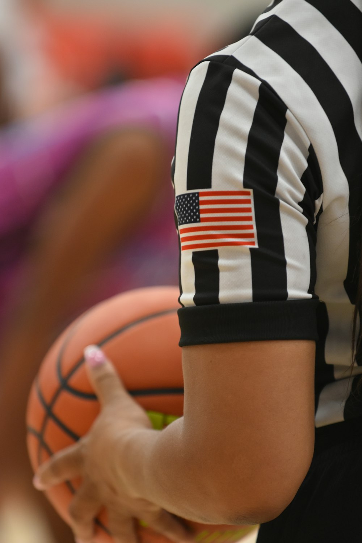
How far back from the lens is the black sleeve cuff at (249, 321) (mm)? Close to 831 millimeters.
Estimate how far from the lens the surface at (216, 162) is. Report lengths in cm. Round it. It's roughly 83 centimeters from the lens.
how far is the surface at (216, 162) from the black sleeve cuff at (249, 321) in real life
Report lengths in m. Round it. About 0.15 meters apart.
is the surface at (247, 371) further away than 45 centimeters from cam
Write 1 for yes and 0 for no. 1
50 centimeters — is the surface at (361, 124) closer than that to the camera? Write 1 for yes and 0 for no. 0
